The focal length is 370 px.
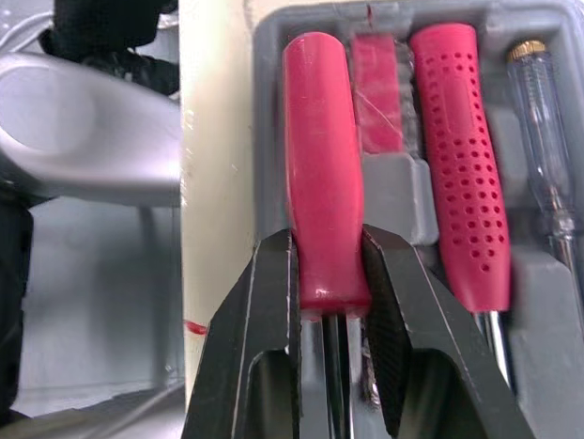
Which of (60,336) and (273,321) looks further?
(60,336)

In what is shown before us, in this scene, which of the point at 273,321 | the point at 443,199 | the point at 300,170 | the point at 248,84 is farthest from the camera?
the point at 248,84

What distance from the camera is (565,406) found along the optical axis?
10.4 cm

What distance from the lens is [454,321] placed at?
0.062 m

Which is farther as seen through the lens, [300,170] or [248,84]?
[248,84]

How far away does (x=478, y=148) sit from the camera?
0.117 m

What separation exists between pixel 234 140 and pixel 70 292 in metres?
0.823

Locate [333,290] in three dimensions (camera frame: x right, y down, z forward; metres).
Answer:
(0.009, 0.015, 0.078)

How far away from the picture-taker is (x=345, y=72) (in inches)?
4.27

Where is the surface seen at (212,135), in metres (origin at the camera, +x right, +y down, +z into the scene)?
(-0.031, -0.033, 0.144)

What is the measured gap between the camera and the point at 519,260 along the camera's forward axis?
0.114 meters

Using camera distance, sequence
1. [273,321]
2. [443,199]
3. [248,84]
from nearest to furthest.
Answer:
[273,321], [443,199], [248,84]

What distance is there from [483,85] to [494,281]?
70mm

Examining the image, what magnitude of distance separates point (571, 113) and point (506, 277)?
59 millimetres

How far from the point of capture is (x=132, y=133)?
260 mm

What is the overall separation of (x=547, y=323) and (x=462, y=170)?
52 mm

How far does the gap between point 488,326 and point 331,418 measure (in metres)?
0.060

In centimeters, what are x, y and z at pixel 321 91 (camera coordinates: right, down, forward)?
(0.8, -3.5, 10.0)

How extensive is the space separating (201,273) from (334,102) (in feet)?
0.252

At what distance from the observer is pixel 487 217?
0.112 m

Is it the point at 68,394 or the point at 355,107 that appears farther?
the point at 68,394

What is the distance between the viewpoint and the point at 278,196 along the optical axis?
0.403 feet

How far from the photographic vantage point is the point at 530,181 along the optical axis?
120 millimetres
